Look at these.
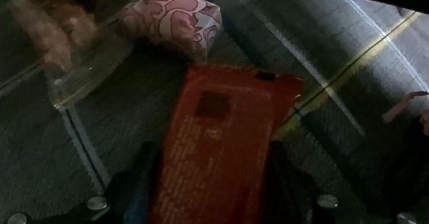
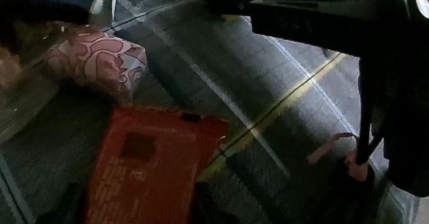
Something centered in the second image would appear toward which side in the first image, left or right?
right

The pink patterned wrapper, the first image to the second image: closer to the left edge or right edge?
left edge

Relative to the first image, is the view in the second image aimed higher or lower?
higher

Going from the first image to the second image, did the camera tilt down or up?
up

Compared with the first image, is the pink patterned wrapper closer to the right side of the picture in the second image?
no

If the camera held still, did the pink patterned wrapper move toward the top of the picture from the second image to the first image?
yes

